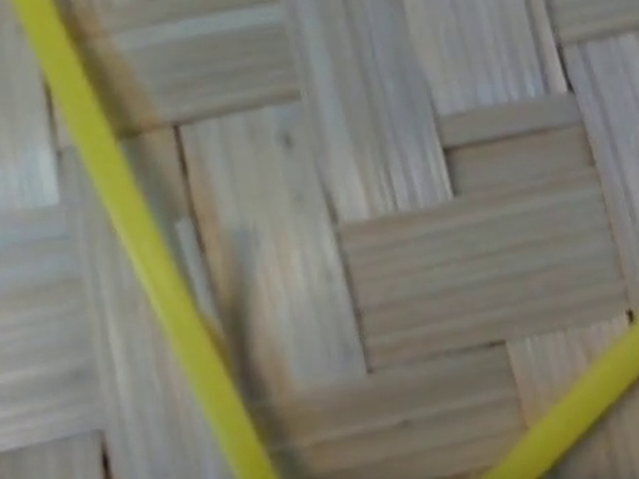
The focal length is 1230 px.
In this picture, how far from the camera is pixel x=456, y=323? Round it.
5 in.

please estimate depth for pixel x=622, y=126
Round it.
5 in.

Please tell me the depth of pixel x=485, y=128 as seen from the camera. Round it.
5 in.

